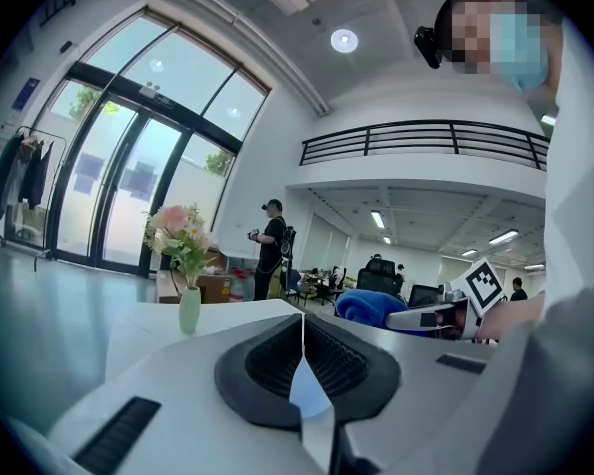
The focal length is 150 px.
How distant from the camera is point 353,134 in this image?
263.2 cm

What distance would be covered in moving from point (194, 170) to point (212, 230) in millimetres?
1046

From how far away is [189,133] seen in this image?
184.4cm

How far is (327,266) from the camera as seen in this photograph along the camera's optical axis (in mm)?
5174

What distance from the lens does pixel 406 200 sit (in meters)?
2.69

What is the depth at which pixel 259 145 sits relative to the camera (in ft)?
8.50

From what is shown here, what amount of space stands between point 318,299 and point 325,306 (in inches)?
17.91

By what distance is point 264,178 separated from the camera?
2.77m

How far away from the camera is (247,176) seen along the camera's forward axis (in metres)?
2.53

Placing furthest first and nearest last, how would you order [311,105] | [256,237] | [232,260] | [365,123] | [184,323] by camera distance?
1. [311,105]
2. [365,123]
3. [232,260]
4. [256,237]
5. [184,323]

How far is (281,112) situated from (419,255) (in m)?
6.27

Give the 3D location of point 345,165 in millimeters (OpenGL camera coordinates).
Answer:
(824, 1240, -2371)

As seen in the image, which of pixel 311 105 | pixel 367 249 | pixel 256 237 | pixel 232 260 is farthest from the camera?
pixel 367 249

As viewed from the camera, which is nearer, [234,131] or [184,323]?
[184,323]

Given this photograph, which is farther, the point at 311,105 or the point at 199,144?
the point at 311,105

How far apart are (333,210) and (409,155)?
10.092 feet

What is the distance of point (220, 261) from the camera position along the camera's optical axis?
80.89 inches

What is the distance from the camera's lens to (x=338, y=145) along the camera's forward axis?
9.049 feet

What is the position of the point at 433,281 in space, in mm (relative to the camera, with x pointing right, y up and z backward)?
(4901, -1573, -4149)

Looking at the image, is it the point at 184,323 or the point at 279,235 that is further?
the point at 279,235

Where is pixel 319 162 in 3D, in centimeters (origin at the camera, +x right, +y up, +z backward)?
(43.0, 145.9, -273.0)

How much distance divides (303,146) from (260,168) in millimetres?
1429

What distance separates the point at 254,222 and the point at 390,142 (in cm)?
288.3
